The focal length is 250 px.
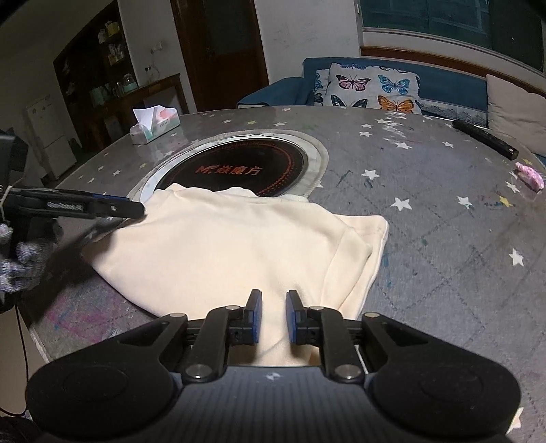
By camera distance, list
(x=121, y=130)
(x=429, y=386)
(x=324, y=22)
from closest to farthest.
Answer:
1. (x=429, y=386)
2. (x=324, y=22)
3. (x=121, y=130)

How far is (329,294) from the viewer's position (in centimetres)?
15.4

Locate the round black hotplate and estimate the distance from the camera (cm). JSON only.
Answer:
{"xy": [239, 170], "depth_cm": 36.3}

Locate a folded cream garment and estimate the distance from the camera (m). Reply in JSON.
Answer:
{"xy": [239, 245], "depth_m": 0.191}

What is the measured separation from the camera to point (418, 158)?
0.317 m

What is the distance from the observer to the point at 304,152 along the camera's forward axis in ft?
1.230

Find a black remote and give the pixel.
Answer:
(485, 138)

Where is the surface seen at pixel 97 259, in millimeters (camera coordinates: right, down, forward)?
(-193, 26, 229)

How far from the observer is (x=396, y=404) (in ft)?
0.135

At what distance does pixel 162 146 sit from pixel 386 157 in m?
0.468

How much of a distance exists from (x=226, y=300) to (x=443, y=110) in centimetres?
184.2

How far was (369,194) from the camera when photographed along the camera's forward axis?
0.269m

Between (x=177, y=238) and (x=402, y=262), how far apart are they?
0.192 m

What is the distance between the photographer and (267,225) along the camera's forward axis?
203 mm

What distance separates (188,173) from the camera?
39.1 cm

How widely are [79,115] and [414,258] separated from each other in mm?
4760

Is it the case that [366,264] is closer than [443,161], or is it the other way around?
[366,264]

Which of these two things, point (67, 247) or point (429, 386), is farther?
point (67, 247)

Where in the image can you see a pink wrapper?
[531,176]

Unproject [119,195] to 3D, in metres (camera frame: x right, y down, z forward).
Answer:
(-0.264, -0.070, 0.377)

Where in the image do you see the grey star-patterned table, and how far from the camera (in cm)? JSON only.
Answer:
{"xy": [444, 239], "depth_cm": 20.3}

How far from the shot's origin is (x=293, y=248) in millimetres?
181
